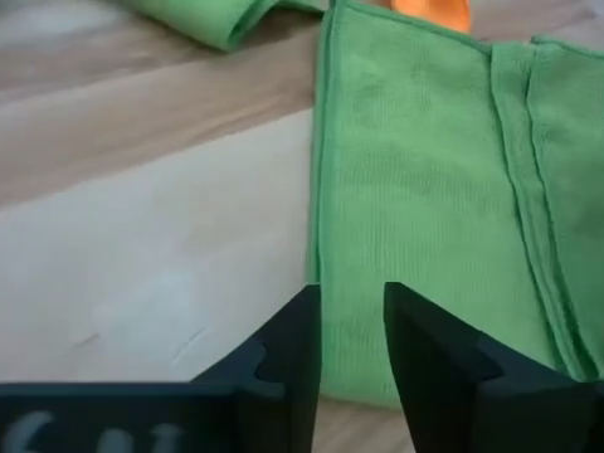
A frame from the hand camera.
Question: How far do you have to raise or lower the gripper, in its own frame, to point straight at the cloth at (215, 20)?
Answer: 3.2 inches up

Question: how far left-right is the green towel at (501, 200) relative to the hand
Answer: 3.1 inches to the right

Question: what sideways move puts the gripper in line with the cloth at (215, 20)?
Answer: 2.1 inches to the left

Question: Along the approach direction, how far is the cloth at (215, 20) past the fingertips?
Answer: about 3.9 inches

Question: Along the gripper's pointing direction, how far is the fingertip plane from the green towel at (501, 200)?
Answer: about 3.6 inches

